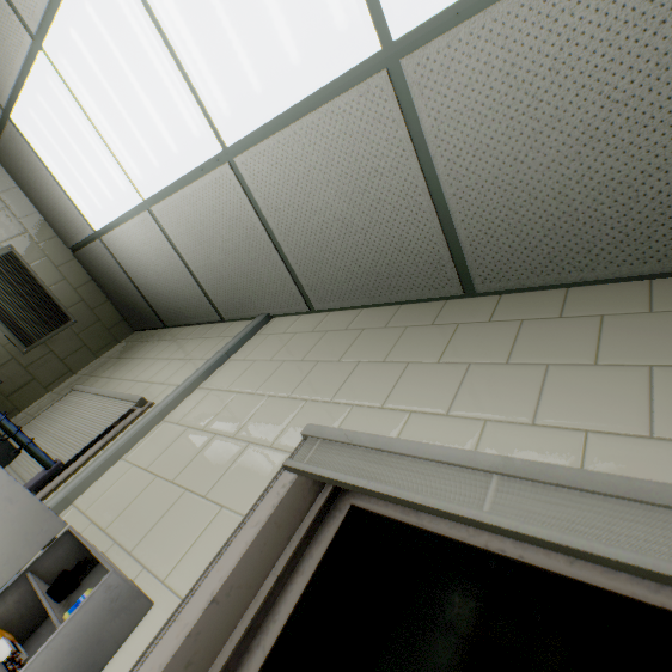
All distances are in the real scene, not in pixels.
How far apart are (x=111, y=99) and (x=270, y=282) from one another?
135 centimetres

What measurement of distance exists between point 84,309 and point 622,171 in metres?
4.40

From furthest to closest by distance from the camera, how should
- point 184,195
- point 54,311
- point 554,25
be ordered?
point 54,311 → point 184,195 → point 554,25

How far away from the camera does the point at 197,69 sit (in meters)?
1.71

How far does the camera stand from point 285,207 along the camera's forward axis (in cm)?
195

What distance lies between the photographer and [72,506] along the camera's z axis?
1.76m

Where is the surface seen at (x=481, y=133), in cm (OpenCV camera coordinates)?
(50, -69, 126)

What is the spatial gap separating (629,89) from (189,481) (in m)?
1.92

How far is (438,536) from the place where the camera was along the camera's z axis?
1093 mm

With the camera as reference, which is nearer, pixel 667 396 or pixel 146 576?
pixel 667 396

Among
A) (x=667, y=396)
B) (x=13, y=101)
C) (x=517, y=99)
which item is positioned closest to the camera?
(x=667, y=396)

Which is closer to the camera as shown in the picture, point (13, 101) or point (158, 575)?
point (158, 575)

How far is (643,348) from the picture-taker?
3.50 feet

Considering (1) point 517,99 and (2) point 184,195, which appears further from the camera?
(2) point 184,195

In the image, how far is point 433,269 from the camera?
5.60 ft

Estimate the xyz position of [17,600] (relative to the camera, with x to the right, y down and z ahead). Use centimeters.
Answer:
(-95, 79, 120)

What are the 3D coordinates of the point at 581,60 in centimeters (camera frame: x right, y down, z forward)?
(69, -77, 102)

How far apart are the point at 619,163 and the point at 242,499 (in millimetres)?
1595

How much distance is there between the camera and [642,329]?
112cm

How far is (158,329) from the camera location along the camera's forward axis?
3878 mm

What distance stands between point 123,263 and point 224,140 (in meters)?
1.98

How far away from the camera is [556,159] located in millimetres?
1197

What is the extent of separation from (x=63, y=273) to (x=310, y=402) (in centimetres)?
347
